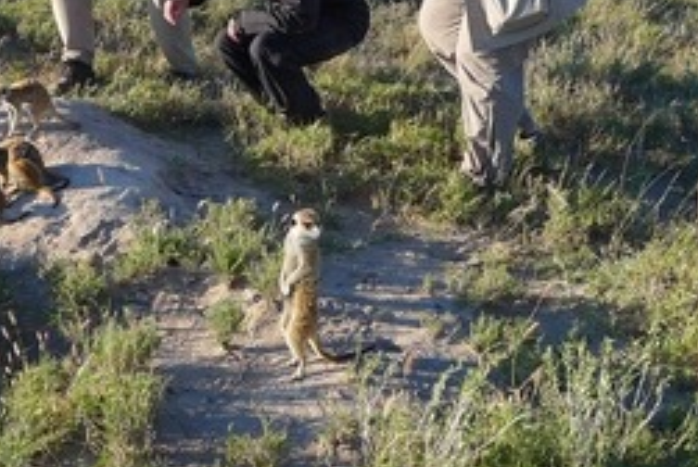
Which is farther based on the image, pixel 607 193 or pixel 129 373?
pixel 607 193

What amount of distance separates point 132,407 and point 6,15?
556 cm

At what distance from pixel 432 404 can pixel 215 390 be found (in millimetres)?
897

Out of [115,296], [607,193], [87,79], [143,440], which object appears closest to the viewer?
[143,440]

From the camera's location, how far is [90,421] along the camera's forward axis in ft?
13.3

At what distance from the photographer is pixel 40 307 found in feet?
16.0

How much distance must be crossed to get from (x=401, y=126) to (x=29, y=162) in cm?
229

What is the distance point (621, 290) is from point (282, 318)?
1559 mm

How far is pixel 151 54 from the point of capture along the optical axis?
27.2 feet

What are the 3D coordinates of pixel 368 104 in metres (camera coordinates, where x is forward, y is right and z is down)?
(7.33, 0.11, -0.81)

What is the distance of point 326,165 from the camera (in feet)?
21.4

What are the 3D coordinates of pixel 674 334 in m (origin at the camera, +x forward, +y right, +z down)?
(4.84, 1.27, 0.40)

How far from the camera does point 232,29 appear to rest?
6.94m

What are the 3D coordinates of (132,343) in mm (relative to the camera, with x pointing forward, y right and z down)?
(4347, -817, 415)

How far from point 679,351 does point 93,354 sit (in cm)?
227

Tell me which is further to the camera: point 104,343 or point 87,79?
point 87,79

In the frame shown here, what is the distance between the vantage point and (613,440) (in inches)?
155

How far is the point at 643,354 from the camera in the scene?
4.39 meters

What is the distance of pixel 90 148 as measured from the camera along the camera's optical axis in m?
6.12

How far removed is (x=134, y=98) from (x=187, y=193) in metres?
1.38

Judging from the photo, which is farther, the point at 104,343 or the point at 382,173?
the point at 382,173

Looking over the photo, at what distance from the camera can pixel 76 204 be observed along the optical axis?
5512 millimetres

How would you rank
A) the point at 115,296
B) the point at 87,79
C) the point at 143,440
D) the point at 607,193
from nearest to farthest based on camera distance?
the point at 143,440
the point at 115,296
the point at 607,193
the point at 87,79
